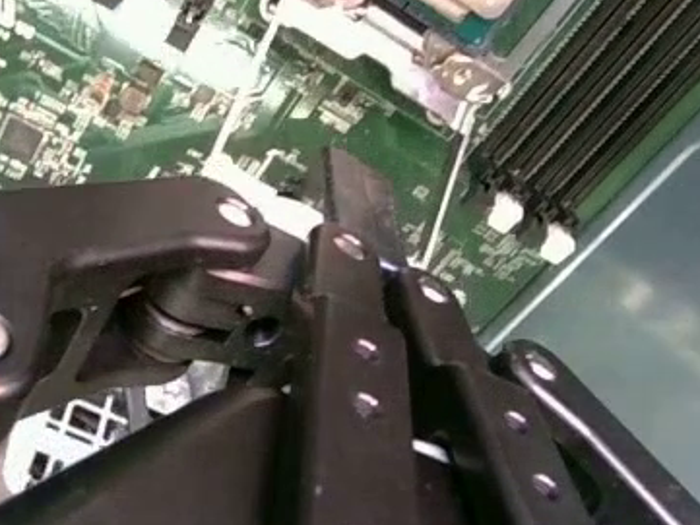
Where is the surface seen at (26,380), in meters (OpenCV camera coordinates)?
(-0.029, 0.011, 0.068)

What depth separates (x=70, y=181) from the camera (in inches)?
9.04

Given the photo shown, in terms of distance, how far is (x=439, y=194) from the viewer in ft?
0.789

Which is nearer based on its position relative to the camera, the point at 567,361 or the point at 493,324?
the point at 567,361

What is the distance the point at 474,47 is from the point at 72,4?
0.356ft

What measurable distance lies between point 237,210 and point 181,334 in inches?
0.81

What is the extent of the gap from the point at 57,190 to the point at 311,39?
0.131 m

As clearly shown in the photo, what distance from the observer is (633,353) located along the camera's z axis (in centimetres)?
21.3

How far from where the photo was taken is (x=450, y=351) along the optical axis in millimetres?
113

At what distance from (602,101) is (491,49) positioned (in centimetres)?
3.8

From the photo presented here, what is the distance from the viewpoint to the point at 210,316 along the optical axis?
109 mm

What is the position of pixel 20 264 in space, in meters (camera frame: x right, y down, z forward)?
(-0.035, 0.000, 0.078)

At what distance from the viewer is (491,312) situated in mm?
268

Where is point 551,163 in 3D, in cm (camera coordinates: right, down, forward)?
(5.9, -2.9, 23.3)

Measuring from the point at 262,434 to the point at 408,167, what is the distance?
0.162m

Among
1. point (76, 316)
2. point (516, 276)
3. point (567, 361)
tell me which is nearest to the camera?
point (76, 316)

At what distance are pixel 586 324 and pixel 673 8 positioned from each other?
0.295 ft

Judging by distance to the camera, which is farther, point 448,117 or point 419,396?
point 448,117

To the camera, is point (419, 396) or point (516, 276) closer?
point (419, 396)

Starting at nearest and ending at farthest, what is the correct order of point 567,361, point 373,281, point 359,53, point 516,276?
point 373,281
point 359,53
point 567,361
point 516,276

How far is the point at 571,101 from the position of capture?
8.72 inches

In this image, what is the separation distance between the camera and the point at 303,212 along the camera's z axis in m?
0.140

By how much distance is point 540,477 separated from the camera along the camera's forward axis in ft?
0.290
